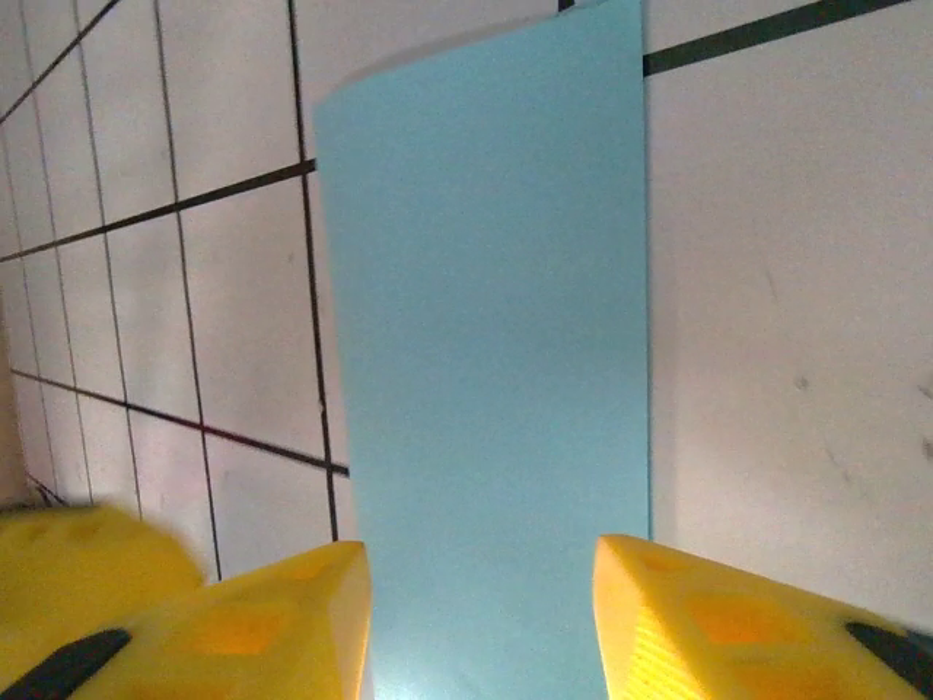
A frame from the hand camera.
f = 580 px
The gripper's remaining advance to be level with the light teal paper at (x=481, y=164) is 3.0 in.
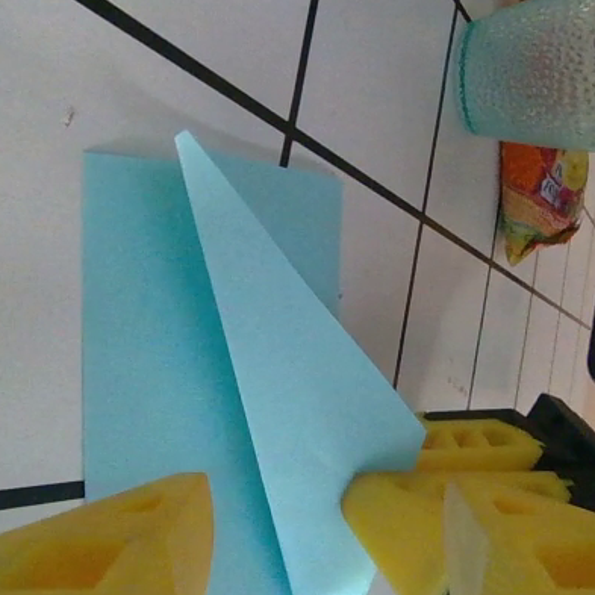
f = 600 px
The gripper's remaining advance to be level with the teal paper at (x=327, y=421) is 2.5 in.
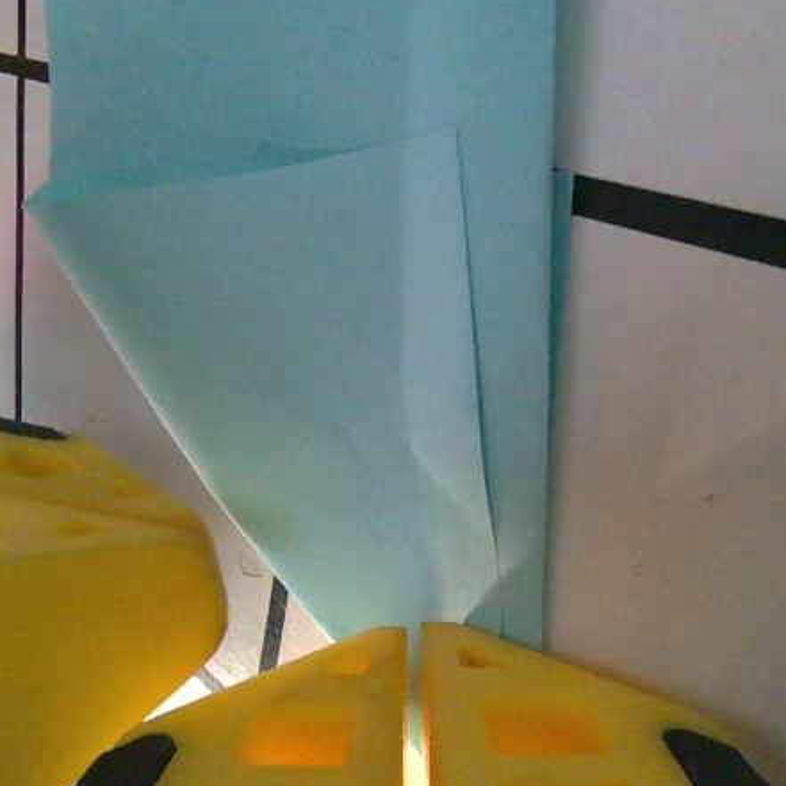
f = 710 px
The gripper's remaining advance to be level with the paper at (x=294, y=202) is 1.2 in.
